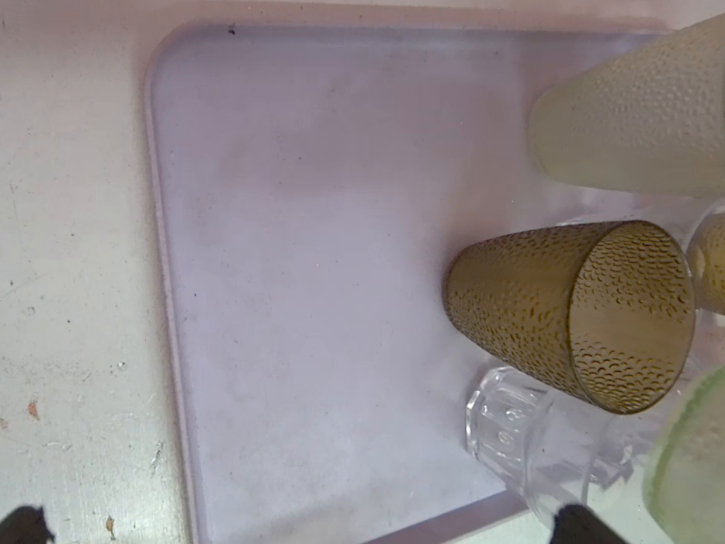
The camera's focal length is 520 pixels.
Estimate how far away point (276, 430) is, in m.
0.265
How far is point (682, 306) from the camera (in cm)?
23.4
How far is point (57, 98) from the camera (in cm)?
22.3
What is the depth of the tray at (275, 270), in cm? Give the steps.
Real span ~ 28.2 cm
Edge pixels: (411, 11), (467, 534)
Span in pixels = sqrt((467 - 411)**2 + (534 - 11)**2) = 526 px
Depth = focal length * real span / span in pixels = 520 * 28.2 / 526 = 27.9 cm
